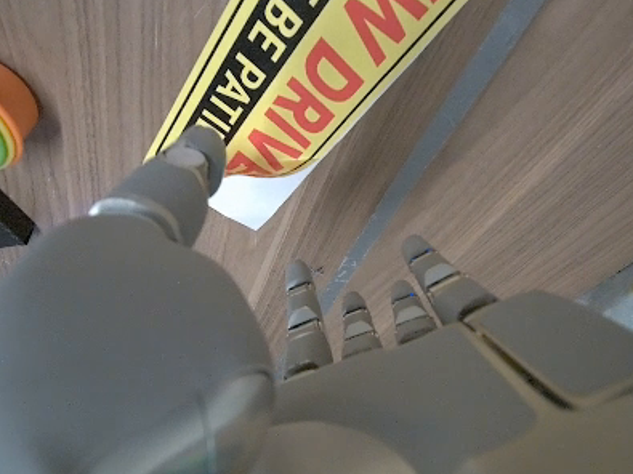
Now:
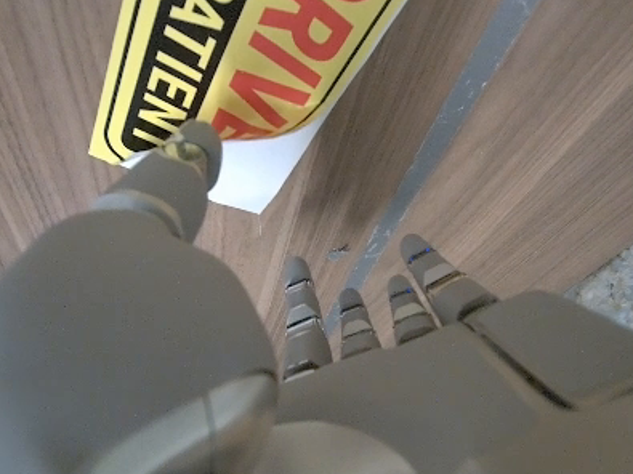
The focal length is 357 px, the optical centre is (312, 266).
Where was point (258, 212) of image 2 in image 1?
[256, 228]
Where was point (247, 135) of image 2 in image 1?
[255, 171]
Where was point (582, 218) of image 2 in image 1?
[513, 279]
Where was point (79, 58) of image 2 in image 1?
[152, 103]
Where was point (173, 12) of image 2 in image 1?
[219, 86]
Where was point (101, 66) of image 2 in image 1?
[165, 110]
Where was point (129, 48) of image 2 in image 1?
[185, 103]
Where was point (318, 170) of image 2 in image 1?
[304, 204]
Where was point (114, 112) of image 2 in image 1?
[167, 139]
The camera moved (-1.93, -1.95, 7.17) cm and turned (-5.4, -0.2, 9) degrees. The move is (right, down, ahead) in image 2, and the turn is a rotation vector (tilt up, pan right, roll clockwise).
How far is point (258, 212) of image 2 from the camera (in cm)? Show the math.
In image 1: (256, 228)
Lens distortion: small
Without the rotation = (256, 228) rotated by (5.4, 0.2, -9) degrees = (249, 203)
Shift in x = 249 − 258 = -9 px, too small to triangulate
Depth ≈ 24.8 cm
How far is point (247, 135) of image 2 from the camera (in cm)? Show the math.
In image 1: (255, 171)
Lens distortion: small, but non-square pixels can throw off triangulation
Depth ≈ 18.6 cm
